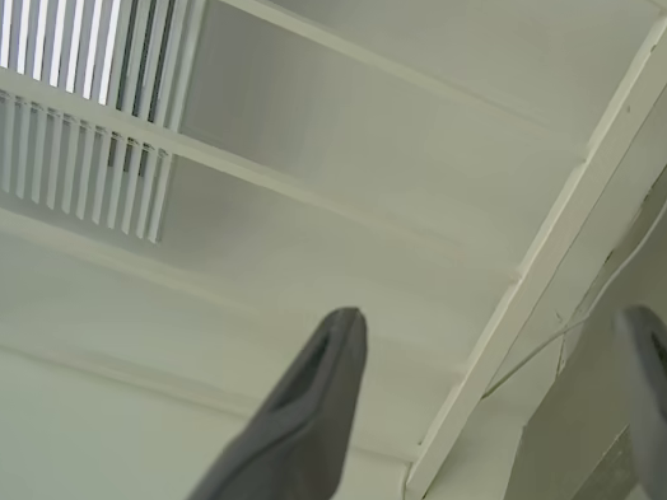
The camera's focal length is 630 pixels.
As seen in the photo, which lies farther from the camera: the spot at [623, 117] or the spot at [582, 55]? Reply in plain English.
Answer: Probably the spot at [582, 55].
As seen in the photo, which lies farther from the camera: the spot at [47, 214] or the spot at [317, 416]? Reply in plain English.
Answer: Probably the spot at [47, 214].
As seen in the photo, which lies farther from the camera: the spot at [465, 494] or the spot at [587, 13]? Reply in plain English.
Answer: Probably the spot at [465, 494].
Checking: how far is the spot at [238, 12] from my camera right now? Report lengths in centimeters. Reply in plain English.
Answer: I'd say 98.3 cm.
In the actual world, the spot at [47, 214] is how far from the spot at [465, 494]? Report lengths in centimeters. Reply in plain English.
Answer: That's roughly 82.9 cm.
